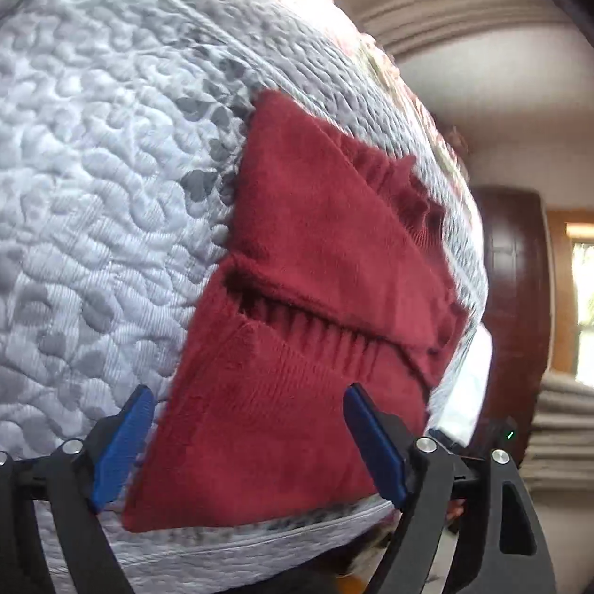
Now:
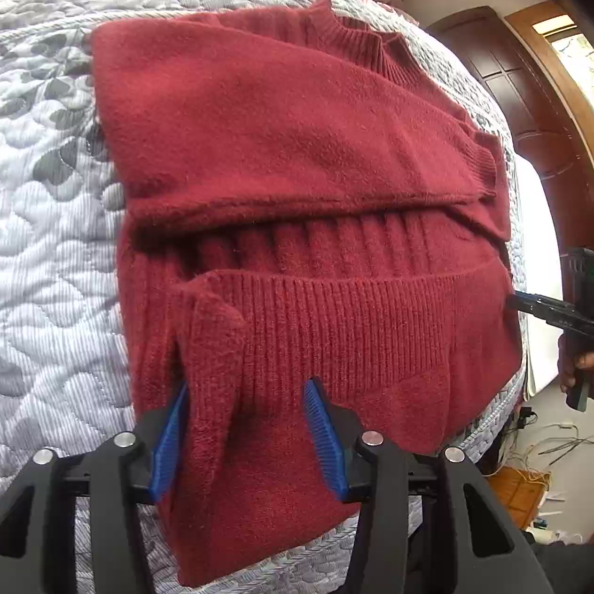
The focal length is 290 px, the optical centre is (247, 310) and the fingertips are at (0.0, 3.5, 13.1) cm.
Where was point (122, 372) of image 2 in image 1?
[175, 354]
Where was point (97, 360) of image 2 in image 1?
[165, 338]
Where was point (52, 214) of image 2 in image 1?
[181, 220]
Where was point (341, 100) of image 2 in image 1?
[375, 246]
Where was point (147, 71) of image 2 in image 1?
[285, 161]
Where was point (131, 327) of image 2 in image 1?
[196, 330]
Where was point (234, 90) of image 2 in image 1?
[322, 207]
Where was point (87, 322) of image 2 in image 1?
[169, 309]
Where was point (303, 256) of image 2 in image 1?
[302, 337]
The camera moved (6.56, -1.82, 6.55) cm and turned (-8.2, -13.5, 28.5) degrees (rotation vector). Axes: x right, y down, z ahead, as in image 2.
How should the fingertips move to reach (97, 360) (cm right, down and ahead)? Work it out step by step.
Match in image 1: (165, 338)
Lens distortion: too large to triangulate
Depth by eye: about 11.4 cm
Right of the camera: about -6.6 cm
Down from the camera: about 2.2 cm
From the fingertips = (right, down, depth) - fingertips = (-6.6, 2.2, 11.4) - (0.0, 3.5, 13.1) = (-6.6, -1.3, -1.7) cm
Is that point where the fingertips would close? no
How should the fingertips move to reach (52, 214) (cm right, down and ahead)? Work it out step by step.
Match in image 1: (181, 220)
Lens distortion: too large to triangulate
Depth by eye: about 11.3 cm
Right of the camera: about -9.6 cm
Down from the camera: about -4.7 cm
From the fingertips = (right, down, depth) - fingertips = (-9.6, -4.7, 11.3) - (0.0, 3.5, 13.1) = (-9.6, -8.2, -1.8) cm
Is that point where the fingertips would close? no
